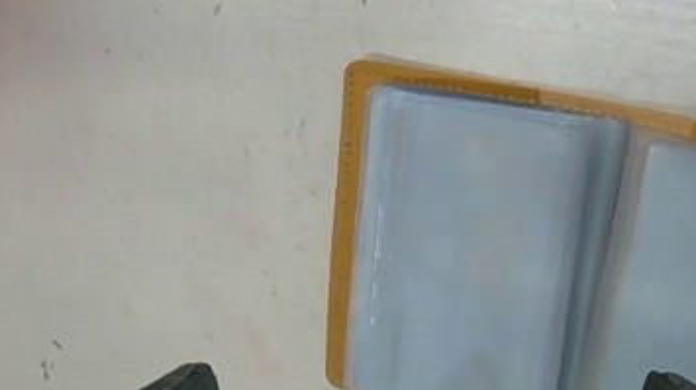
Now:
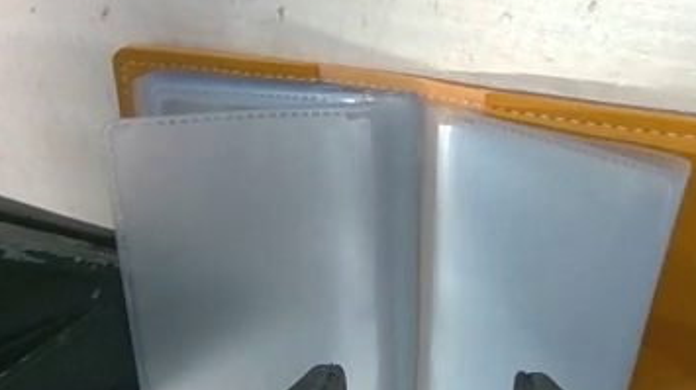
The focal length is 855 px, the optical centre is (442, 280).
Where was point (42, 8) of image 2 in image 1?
[163, 7]
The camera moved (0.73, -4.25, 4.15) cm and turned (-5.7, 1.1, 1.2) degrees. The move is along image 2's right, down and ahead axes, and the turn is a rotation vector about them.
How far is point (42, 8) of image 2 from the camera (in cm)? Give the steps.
Match in image 1: (163, 7)
Lens distortion: small
Without the rotation = (163, 7) rotated by (5.7, -1.1, -1.2) degrees = (127, -86)
Disparity in y = -86 - 8 = -94 px
Pixels from centre = -86 - 280 = -366 px
Depth = (focal length * move down - pixels from centre * move ahead) / disparity = (855 * (-4.25) - (-366) * 4.15) / (-94) = (-3633.75 - (-1518.9)) / (-94) = -2114.85 / (-94) = 22.5 cm
